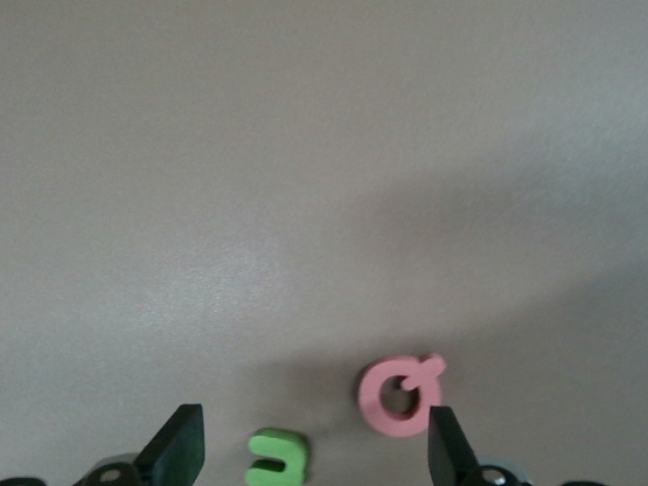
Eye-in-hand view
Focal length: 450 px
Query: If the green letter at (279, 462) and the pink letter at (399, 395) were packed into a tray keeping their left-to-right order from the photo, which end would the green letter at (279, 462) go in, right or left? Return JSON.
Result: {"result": "left"}
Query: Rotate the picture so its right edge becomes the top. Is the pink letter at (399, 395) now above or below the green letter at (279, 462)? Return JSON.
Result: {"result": "above"}
